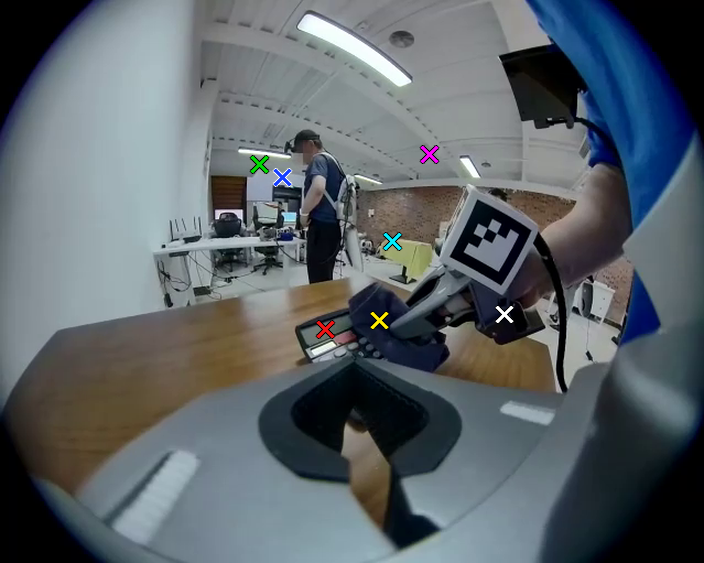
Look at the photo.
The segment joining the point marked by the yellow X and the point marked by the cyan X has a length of 277.2 cm.
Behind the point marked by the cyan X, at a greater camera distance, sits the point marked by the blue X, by 189.7 cm.
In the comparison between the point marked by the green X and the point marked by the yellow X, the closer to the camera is the point marked by the yellow X.
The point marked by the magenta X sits 320.6 cm from the camera.
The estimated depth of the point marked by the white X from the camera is 11.7 cm.
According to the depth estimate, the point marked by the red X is 23.1 cm from the camera.
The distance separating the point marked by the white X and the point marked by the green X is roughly 579.8 cm.
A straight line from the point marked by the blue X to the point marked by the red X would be 612.0 cm long.
